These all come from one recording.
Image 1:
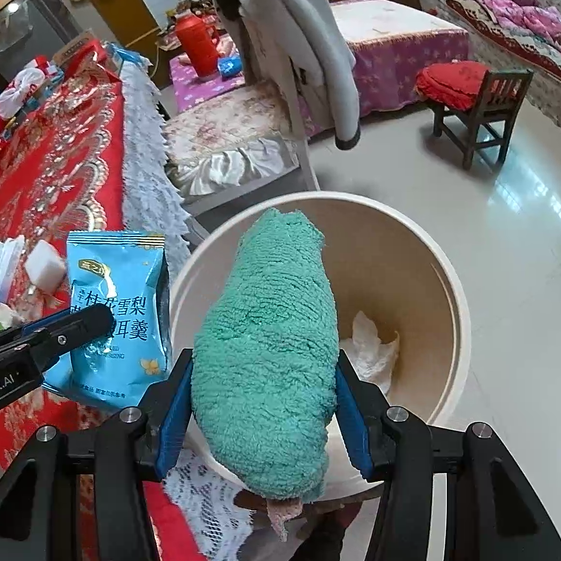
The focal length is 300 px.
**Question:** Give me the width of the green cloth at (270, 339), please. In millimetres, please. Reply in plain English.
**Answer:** 51mm or so.

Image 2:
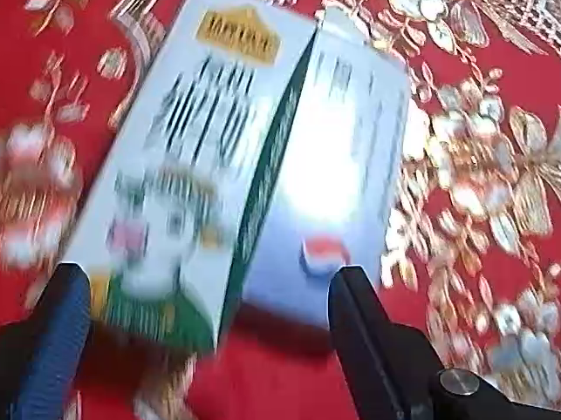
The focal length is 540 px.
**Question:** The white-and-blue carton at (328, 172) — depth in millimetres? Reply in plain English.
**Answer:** I'd estimate 178mm.

